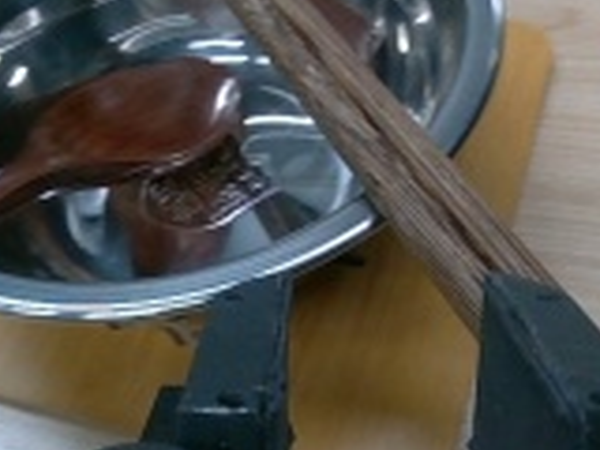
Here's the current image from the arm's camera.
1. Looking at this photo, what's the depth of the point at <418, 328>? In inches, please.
6.8 inches
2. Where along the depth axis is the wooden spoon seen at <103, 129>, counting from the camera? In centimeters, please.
18.9 centimeters
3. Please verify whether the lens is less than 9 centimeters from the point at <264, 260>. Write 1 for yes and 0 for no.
0
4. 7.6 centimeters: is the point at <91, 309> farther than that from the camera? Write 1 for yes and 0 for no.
1
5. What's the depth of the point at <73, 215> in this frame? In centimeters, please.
18.2 centimeters
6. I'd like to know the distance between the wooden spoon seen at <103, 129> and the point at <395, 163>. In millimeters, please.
89 millimeters
